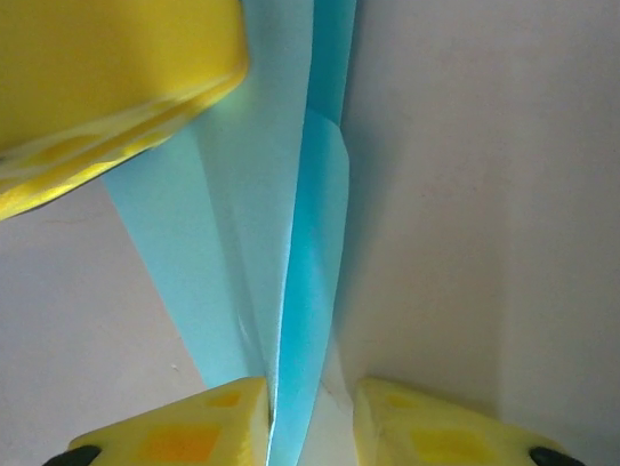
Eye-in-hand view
distance camera to the surface at (198, 241): 10.6 cm.
the surface at (66, 434) depth estimate: 18.2 cm.
nearer to lens (the surface at (561, 54) / the surface at (11, 260)): The surface at (561, 54).
the surface at (242, 137) z-depth: 8.8 cm.
